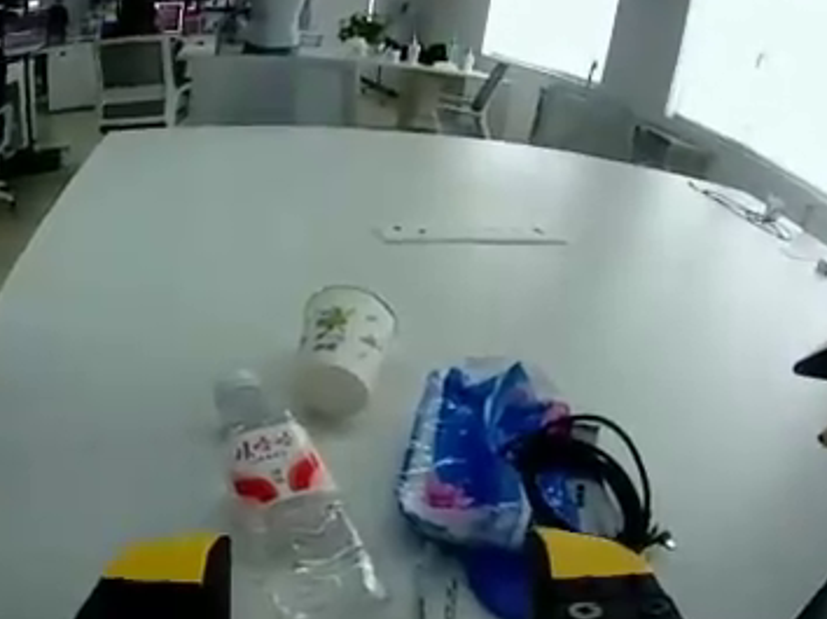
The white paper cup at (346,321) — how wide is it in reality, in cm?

I'd put it at 6 centimetres.

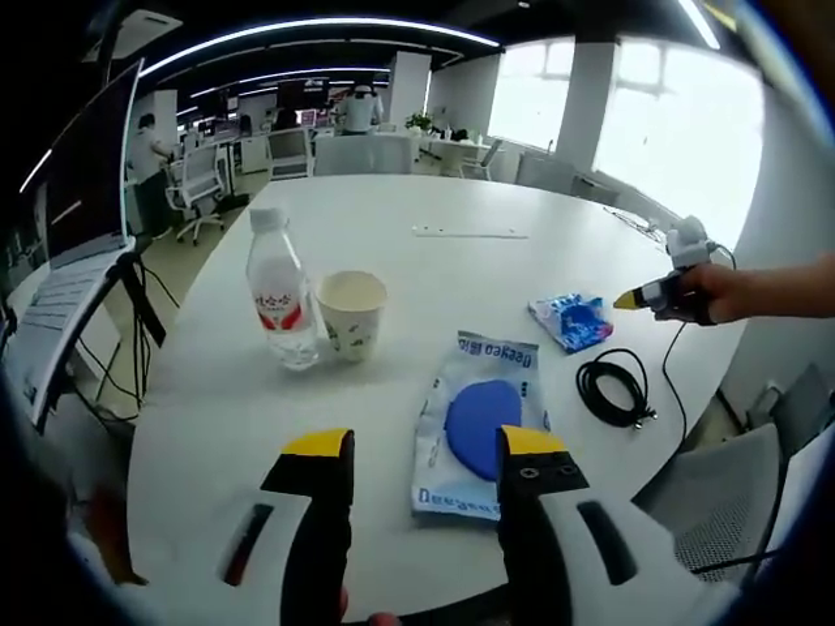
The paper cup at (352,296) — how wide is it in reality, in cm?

I'd put it at 6 centimetres.

